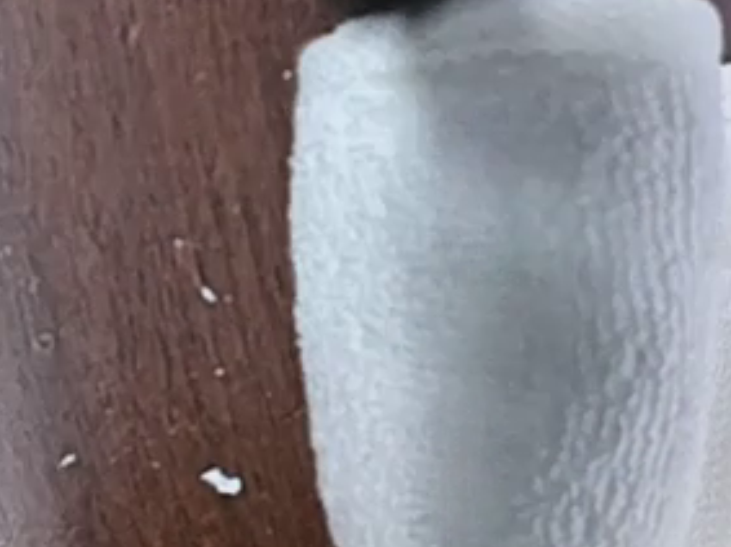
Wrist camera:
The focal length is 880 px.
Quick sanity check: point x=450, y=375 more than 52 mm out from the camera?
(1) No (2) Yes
2
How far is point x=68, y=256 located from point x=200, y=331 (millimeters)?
19 mm.
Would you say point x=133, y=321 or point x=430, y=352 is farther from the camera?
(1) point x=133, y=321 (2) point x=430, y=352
1
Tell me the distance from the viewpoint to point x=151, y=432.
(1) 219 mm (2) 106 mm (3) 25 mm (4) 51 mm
2
